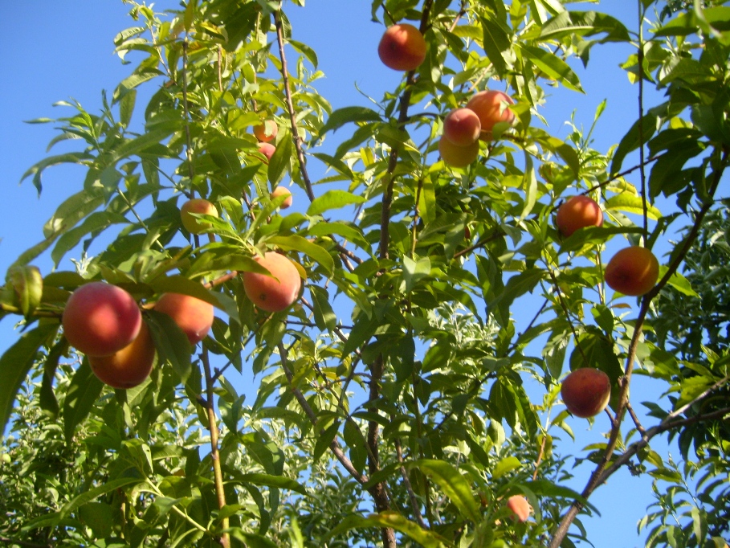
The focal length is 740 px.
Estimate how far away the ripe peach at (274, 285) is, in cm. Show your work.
Endpoints: (272, 251), (272, 312)
Real span ≈ 6.8 cm
Span in the image = 312 − 251 = 61 px
Distance from the camera = focal length × real span / span in the image = 740 × 6.8 / 61 = 82.5 cm
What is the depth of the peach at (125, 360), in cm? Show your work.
Endpoints: (96, 376), (152, 338)
Real span ≈ 6.9 cm
Span in the image = √((152 − 96)² + (376 − 338)²) = 68 px
Distance from the camera = focal length × real span / span in the image = 740 × 6.9 / 68 = 75.1 cm
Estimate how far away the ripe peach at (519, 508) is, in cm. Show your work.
Endpoints: (510, 497), (527, 519)
Real span ≈ 7.4 cm
Span in the image = √((527 − 510)² + (519 − 497)²) = 28 px
Distance from the camera = focal length × real span / span in the image = 740 × 7.4 / 28 = 195.6 cm
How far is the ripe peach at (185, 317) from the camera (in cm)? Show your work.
Endpoints: (163, 294), (207, 334)
Real span ≈ 6.6 cm
Span in the image = √((207 − 163)² + (334 − 294)²) = 59 px
Distance from the camera = focal length × real span / span in the image = 740 × 6.6 / 59 = 82.8 cm
